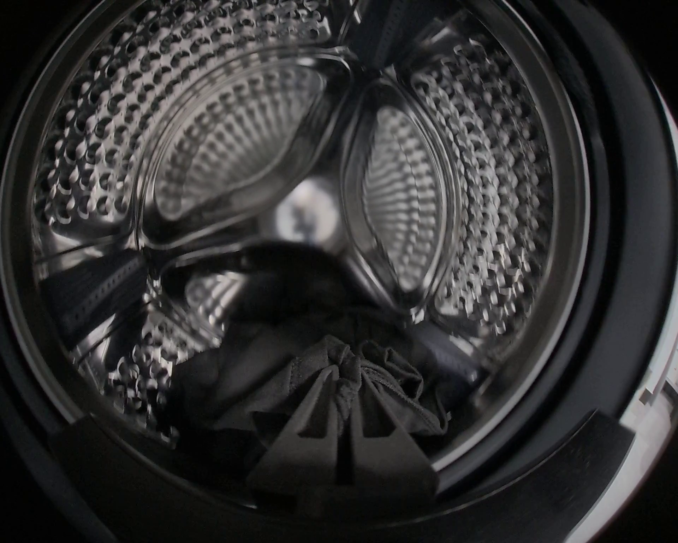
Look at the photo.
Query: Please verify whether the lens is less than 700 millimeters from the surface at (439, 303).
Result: Yes
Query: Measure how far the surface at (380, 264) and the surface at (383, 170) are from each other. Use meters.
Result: 0.135 meters
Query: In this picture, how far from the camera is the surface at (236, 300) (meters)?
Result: 0.236 meters
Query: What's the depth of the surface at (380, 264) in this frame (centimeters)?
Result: 25.5 centimeters
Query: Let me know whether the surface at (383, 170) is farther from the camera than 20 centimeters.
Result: Yes
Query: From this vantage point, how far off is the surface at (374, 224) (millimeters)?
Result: 240 millimeters
